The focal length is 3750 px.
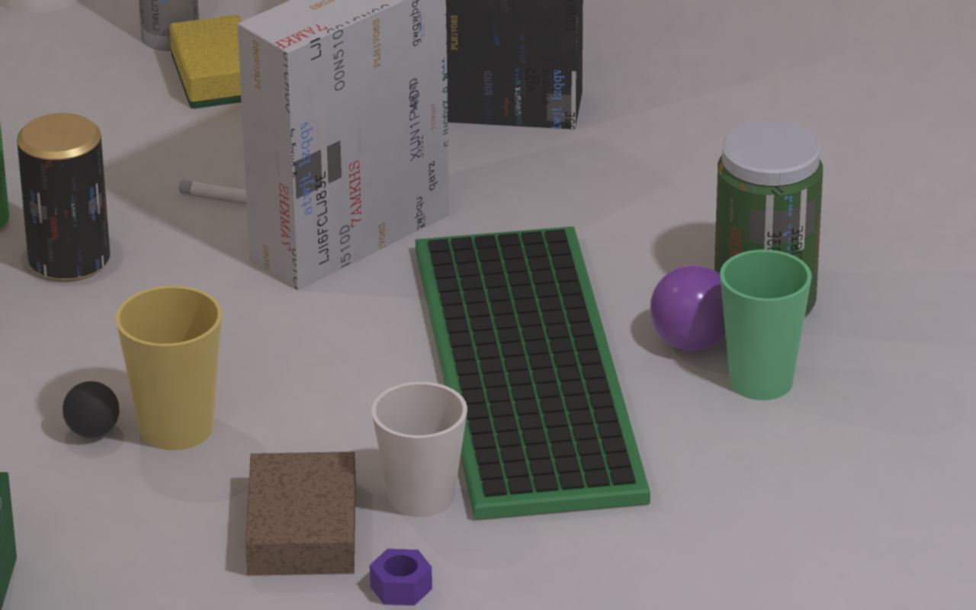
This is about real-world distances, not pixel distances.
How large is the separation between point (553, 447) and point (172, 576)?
0.303m

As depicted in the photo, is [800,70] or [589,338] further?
[800,70]

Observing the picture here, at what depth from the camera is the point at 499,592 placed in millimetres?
2663

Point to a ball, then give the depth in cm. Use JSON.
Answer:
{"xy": [689, 308], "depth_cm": 286.3}

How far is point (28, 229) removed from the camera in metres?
2.978

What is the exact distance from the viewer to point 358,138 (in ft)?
9.684

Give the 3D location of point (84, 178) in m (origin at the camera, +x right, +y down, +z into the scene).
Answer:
(-0.317, -0.100, 2.941)

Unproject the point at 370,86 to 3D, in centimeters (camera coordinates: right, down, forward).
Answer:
(-9.2, -17.1, 293.5)

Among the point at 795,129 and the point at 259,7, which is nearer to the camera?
the point at 795,129

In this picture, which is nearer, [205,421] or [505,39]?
[205,421]

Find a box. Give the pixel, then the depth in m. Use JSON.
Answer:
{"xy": [301, 513], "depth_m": 2.692}

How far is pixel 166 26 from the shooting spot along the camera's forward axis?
10.744ft

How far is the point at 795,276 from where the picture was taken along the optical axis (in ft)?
9.310

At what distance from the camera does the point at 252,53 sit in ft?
9.488

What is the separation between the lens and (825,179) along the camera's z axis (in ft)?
10.199

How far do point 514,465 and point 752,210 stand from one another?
0.286m

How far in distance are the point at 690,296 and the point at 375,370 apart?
249 millimetres

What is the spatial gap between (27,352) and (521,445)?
40.9 centimetres

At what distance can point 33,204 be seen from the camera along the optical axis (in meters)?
2.956
